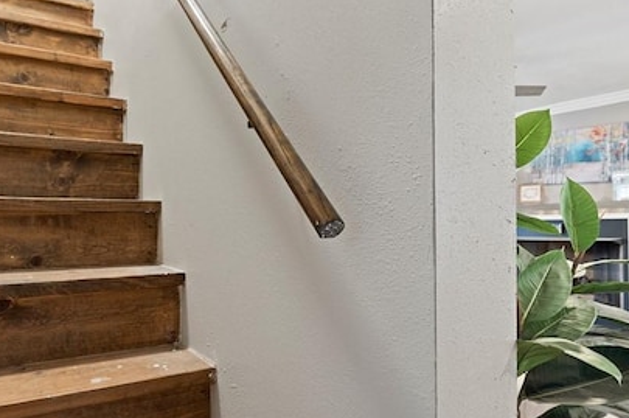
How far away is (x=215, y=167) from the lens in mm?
1137

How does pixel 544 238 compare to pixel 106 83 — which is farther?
pixel 544 238

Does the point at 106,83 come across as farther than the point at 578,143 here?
No

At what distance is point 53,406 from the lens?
34.1 inches

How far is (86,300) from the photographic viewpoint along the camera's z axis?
1.11m

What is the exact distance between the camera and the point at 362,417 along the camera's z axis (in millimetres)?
707

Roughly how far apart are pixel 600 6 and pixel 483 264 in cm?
277

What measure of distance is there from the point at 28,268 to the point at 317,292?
0.87m

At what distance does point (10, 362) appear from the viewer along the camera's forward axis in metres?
1.00

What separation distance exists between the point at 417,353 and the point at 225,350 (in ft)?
1.91

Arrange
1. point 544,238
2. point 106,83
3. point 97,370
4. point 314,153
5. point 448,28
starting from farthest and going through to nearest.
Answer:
point 544,238 > point 106,83 > point 97,370 > point 314,153 > point 448,28

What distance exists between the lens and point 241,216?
1028 millimetres

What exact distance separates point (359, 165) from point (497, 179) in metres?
0.19

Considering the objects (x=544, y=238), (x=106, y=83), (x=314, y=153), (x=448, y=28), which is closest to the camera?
(x=448, y=28)

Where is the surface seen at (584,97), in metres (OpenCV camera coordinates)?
(2.45, -1.02, 4.72)

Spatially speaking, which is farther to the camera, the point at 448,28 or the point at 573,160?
the point at 573,160

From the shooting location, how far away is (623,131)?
15.0ft

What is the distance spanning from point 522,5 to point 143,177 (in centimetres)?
235

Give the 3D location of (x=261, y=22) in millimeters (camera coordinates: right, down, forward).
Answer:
(-113, -380, 970)

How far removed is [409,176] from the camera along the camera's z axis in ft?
2.10

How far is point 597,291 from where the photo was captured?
0.97 meters

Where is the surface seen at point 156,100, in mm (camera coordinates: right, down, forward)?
(-521, -354, 1490)

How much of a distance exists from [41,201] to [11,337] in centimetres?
37
